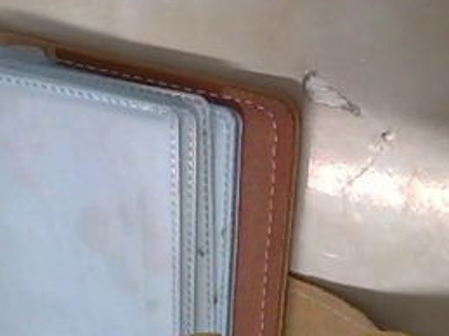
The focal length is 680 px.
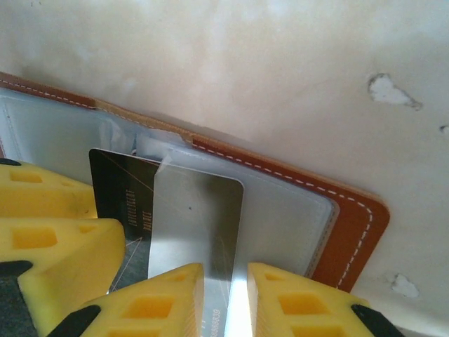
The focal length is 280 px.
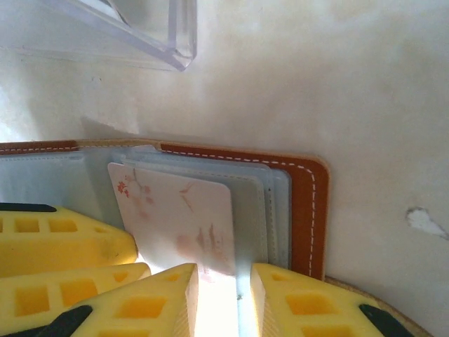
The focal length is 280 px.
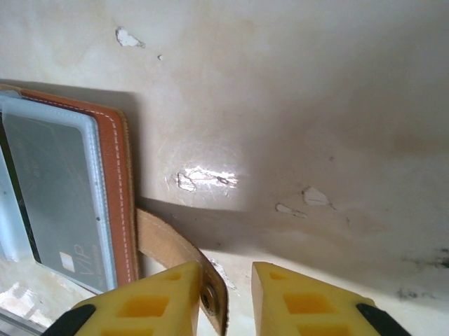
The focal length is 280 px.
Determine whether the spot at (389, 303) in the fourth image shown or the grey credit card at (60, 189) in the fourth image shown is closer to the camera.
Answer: the spot at (389, 303) in the fourth image shown
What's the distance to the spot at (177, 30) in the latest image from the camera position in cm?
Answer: 8.5 cm
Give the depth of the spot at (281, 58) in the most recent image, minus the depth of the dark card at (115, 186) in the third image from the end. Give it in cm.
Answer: -2.1 cm
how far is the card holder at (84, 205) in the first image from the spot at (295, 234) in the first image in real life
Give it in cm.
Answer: 4.6 cm
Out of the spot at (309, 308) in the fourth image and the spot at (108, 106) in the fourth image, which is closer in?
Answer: the spot at (309, 308) in the fourth image
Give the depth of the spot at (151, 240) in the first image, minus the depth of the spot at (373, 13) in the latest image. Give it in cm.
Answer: 8.4 cm
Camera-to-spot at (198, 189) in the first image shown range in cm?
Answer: 14.1 cm
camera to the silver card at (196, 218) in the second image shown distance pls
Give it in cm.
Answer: 9.3 cm
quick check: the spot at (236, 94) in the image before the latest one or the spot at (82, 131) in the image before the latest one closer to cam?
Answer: the spot at (236, 94) in the image before the latest one
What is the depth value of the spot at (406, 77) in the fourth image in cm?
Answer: 6.7 cm
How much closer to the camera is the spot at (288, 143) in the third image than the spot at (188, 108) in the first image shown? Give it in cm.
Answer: 5.7 cm
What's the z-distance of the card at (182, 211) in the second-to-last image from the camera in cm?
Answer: 9.7 cm
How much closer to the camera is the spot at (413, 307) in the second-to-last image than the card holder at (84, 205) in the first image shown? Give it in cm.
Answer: 7.5 cm
